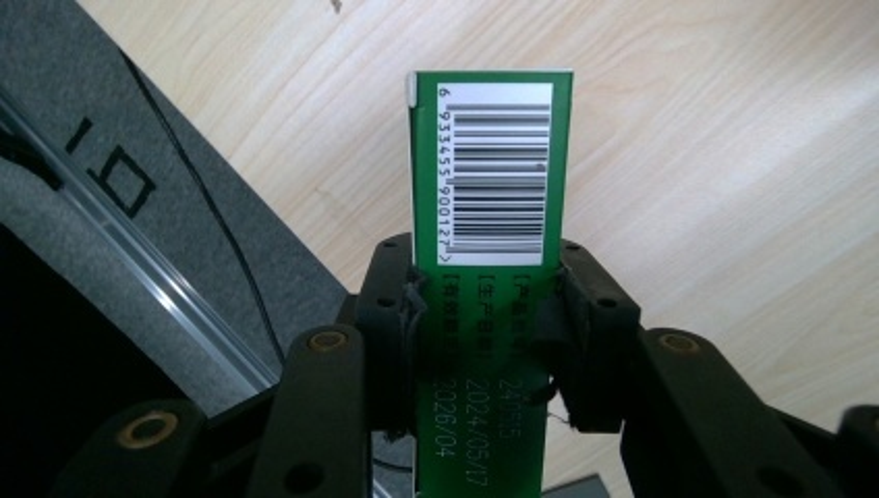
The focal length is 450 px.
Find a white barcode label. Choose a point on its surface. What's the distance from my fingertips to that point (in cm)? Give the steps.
Where the fingertips would meet: pixel (480, 275), depth ≈ 11.2 cm
White barcode label: pixel (492, 115), depth ≈ 8.2 cm
Ahead = object depth - fingertip depth = 8.2 - 11.2 = -3.0 cm
Right of the fingertips ≈ -0.1 cm
Down from the fingertips ≈ -3.1 cm
Distance = √(ahead² + right² + down²) = √((-3.0)² + (-0.1)² + (-3.1)²) = 4.3 cm
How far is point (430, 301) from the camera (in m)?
0.09
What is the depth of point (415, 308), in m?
0.08
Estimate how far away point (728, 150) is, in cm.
22.4
